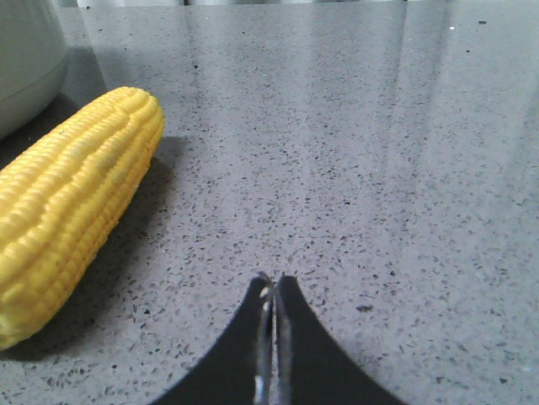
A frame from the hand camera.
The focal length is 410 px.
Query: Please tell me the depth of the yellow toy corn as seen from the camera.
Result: About 0.153m
